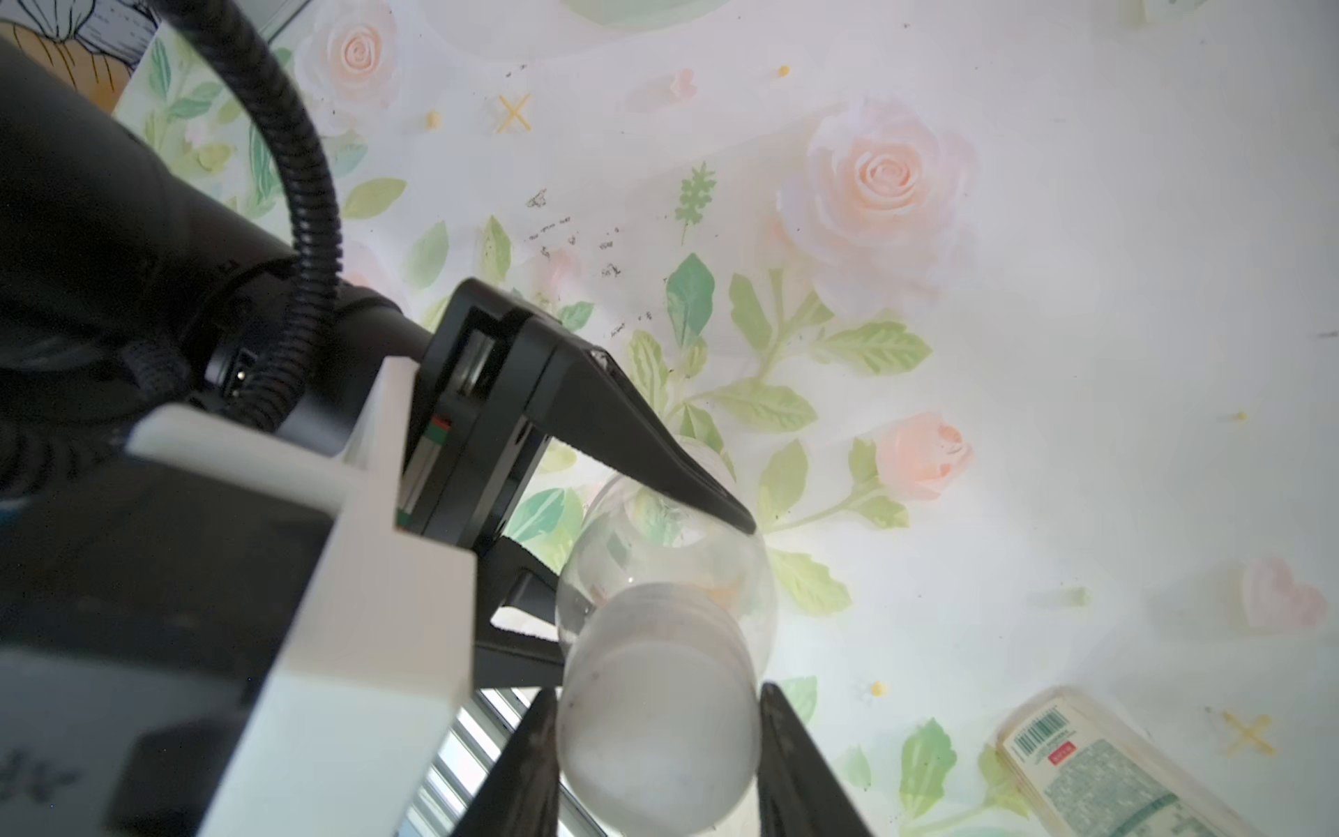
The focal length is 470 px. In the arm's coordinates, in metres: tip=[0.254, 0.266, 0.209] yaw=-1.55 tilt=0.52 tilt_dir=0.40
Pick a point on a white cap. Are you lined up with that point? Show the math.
White cap: at (657, 710)
Where the gripper would land: (660, 704)
Gap right in the image ≈ 0.002 m
Gap up in the image ≈ 0.006 m
Image right, in the arm's axes = (cos(yaw), sin(yaw)) = (cos(-1.55), sin(-1.55)) = (0.021, -1.000)
Image up, in the arm's axes = (-sin(yaw), cos(yaw)) = (1.000, 0.021)
Move = gap right × image right + gap up × image up = 0.002 × (0.021, -1.000) + 0.006 × (1.000, 0.021) = (0.006, -0.002) m
New position = tip + move = (0.254, 0.266) + (0.006, -0.002) = (0.260, 0.264) m
Distance to move = √(0.006² + (-0.002)²) = 0.006 m
Lined up (within 0.02 m)? 0.006 < 0.02, so yes
